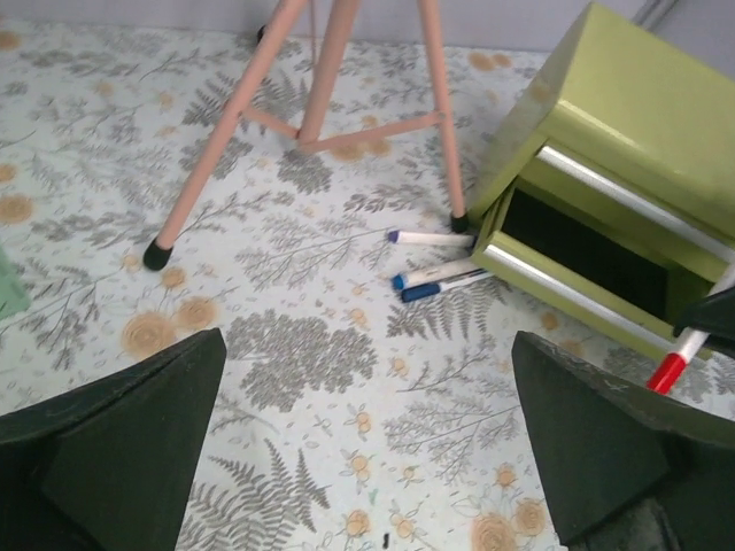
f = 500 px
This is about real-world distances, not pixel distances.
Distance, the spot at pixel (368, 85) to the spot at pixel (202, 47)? About 19.7 cm.
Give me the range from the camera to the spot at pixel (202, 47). About 56.5 cm.
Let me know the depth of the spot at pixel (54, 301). About 39.0 cm.
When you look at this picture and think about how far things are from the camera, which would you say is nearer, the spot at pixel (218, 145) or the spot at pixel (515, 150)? The spot at pixel (218, 145).
